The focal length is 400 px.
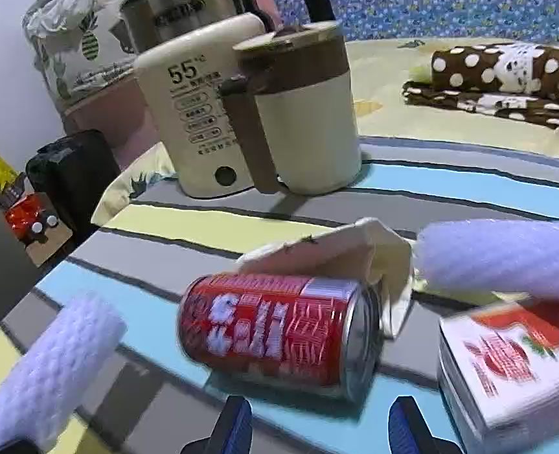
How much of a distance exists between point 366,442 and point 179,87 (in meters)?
0.311

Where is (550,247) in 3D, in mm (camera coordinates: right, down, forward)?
(101, 3, 125)

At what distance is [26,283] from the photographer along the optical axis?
2.455 ft

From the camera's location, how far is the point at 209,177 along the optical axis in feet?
1.246

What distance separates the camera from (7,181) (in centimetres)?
103.5

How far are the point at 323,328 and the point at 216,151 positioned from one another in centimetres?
25.3

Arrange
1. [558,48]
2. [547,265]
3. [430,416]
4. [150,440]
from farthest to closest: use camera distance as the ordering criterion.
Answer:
[558,48] → [150,440] → [430,416] → [547,265]

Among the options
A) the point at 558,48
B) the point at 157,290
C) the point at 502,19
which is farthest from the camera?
the point at 502,19

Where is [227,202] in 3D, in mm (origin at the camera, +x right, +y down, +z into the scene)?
(-48, -24, 370)

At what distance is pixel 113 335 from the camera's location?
181 millimetres

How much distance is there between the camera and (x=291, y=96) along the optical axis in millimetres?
279

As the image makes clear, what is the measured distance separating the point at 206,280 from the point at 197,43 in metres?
0.226

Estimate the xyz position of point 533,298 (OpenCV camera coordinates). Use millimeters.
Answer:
(107, 26, 142)

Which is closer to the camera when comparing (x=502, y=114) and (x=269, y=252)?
(x=269, y=252)

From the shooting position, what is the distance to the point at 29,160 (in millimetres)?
1133

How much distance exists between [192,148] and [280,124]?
0.379ft

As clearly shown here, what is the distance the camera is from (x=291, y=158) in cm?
30.5

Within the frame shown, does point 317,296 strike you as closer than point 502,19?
Yes

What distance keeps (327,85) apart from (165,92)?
147mm

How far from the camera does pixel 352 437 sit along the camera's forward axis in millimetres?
150

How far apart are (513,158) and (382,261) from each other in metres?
0.212

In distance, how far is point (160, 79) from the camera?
0.332m

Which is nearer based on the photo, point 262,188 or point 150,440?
point 150,440
